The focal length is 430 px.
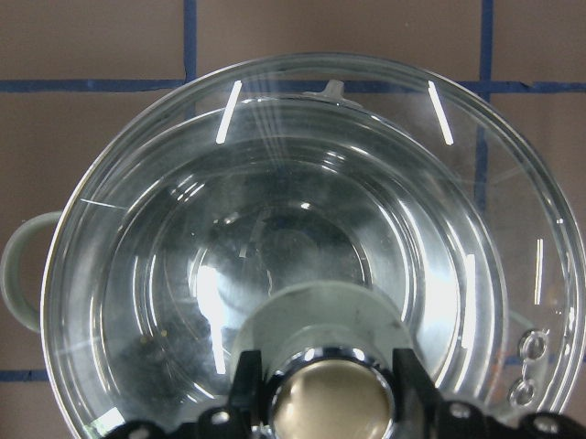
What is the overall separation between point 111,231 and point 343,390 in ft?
0.412

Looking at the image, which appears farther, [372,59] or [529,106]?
[529,106]

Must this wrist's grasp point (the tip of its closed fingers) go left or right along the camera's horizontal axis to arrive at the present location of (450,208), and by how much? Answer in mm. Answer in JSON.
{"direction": "right", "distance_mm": 67}

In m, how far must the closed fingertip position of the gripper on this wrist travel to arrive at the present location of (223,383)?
0.130

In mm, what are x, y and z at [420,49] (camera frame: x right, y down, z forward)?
(103, -139, 347)

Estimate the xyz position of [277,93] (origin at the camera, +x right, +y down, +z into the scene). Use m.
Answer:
(-0.007, -0.055, 0.187)

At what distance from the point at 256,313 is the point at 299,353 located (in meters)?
0.026

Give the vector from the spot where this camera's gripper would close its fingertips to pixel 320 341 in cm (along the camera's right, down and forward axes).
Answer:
(-0.3, -1.8, -2.3)

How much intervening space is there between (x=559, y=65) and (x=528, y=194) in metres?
0.232

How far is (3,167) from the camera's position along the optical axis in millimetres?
339

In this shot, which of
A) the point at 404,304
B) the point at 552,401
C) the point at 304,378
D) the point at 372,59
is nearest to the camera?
the point at 304,378

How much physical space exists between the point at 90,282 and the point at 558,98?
0.378 meters

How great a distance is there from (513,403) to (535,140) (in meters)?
0.237

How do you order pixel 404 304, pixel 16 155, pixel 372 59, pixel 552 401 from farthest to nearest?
pixel 16 155 → pixel 404 304 → pixel 552 401 → pixel 372 59

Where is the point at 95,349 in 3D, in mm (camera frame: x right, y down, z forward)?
(-94, 62, 201)

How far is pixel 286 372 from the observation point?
131 millimetres

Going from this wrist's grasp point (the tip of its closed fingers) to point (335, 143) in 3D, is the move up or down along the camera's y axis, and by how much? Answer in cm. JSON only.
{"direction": "up", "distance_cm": 9.5}

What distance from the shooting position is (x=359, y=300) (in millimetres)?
155

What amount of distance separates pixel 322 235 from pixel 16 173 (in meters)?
0.252

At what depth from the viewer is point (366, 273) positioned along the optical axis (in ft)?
0.979

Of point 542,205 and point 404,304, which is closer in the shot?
point 542,205

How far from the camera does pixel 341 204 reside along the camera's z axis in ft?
0.903

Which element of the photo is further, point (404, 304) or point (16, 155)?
point (16, 155)

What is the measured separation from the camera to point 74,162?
0.342 meters

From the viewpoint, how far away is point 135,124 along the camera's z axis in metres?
0.171

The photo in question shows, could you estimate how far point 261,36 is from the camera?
1.118ft

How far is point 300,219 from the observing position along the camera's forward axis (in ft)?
0.926
